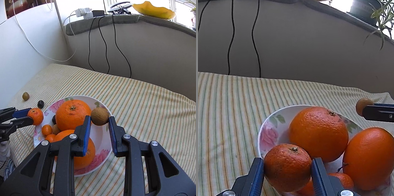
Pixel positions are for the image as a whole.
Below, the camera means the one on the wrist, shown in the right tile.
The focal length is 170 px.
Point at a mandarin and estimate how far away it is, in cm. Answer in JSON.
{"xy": [288, 168], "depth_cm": 11.2}
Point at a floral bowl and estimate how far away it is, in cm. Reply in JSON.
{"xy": [270, 134], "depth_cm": 19.4}
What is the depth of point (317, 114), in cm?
18.9
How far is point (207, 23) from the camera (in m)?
0.344
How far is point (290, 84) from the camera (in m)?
0.354
